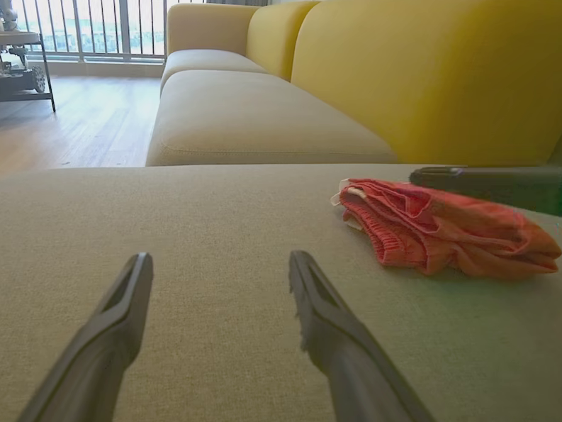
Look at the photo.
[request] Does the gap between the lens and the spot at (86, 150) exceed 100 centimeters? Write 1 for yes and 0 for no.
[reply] 1
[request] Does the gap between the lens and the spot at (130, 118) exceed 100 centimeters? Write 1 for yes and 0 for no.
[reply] 1
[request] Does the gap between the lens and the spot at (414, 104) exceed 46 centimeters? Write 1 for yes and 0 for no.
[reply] 1
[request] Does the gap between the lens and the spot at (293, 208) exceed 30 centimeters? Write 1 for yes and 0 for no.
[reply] 1
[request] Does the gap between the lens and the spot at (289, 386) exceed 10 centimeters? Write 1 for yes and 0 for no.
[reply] 1
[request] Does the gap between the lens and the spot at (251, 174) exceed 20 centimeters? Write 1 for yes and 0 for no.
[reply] 1
